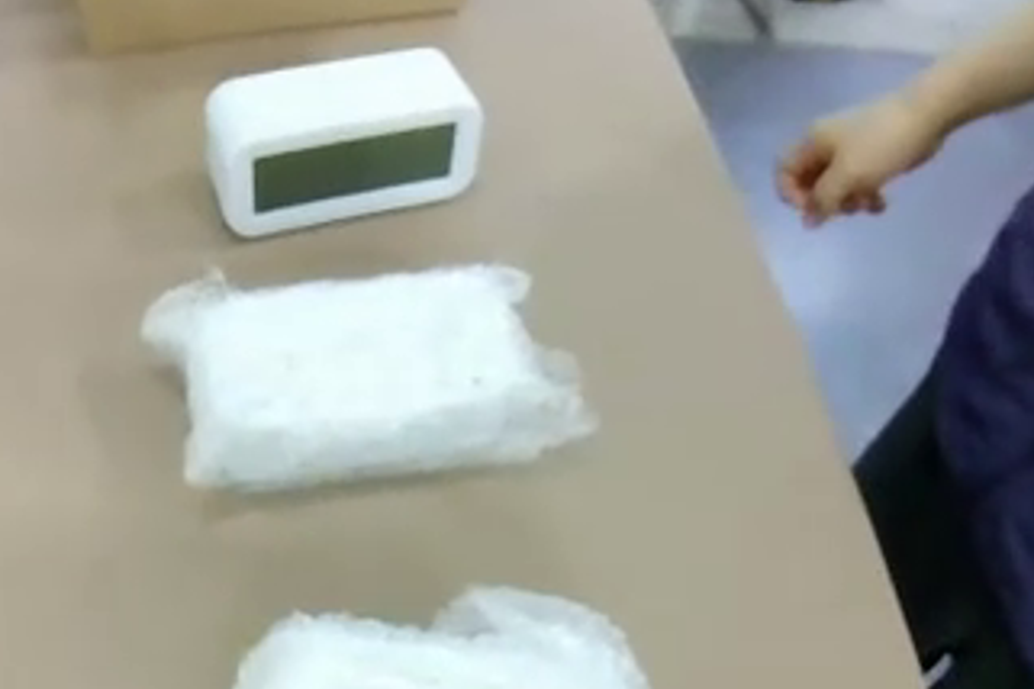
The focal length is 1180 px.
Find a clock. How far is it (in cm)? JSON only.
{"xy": [336, 140], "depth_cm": 56.1}
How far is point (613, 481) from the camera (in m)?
0.55
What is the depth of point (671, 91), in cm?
69.3
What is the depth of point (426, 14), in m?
0.71
